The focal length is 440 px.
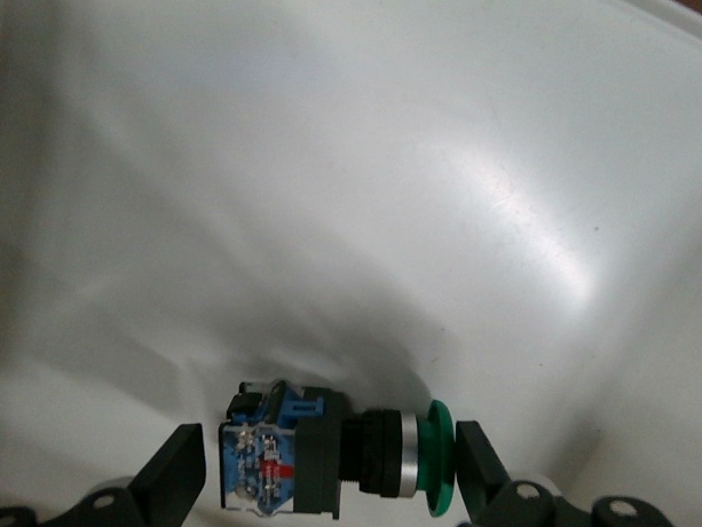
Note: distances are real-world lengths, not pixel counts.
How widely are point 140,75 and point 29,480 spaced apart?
163mm

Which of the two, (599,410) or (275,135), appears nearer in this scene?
(275,135)

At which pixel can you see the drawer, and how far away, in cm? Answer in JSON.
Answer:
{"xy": [356, 199], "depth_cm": 14.9}

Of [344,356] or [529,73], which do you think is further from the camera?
[344,356]

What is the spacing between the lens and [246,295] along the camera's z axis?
157 mm

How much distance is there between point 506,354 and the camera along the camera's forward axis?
0.544 feet

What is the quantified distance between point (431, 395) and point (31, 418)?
15.3cm

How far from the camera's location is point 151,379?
0.165 m

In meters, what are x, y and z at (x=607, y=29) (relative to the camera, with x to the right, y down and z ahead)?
(0.079, -0.072, 0.135)

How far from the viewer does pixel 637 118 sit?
143 millimetres

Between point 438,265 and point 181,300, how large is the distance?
0.300 feet

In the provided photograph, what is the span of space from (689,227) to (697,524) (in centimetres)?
9.7

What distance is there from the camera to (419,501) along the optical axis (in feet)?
0.601

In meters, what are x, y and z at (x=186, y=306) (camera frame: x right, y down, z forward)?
(-0.058, 0.015, 0.158)

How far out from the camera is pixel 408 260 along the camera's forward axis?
155 mm

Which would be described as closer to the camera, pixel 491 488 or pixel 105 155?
pixel 491 488

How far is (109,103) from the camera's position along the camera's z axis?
0.457ft

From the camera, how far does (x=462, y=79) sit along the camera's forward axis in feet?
0.455
